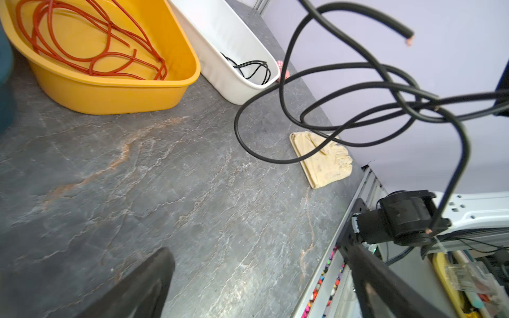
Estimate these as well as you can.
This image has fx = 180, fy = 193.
Prompt: What is the distance that the fingertips are from the tan glove seen at (322,159)? I need it in cm.
Response: 40.0cm

